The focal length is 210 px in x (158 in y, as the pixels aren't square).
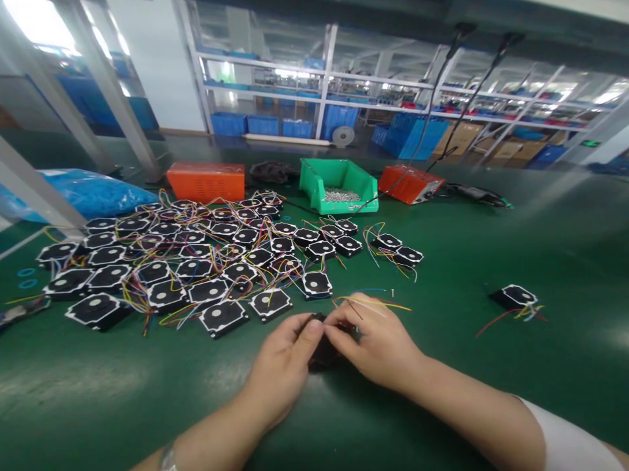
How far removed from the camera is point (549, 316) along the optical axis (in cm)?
34.8

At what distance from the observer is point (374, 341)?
0.18 m

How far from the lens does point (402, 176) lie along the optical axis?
0.65 metres

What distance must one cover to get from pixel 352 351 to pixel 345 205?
0.40 m

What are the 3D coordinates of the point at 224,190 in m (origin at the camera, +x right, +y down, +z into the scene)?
(-0.220, -0.148, 0.515)

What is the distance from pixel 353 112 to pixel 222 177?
465.0cm

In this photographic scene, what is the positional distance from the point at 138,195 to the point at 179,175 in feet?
0.36

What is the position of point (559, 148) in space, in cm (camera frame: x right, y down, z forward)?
(721.6, -342.7, 629.5)

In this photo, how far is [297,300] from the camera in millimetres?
327

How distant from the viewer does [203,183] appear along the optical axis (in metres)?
0.49

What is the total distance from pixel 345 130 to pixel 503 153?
423.9 cm

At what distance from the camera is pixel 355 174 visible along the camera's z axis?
1.993 ft

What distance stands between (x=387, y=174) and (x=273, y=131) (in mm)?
4418

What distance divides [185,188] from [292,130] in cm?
454.7

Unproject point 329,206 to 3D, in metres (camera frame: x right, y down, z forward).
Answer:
(0.036, -0.091, 0.494)

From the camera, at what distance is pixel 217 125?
4171 mm

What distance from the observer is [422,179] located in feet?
2.02

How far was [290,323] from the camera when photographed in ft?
0.75
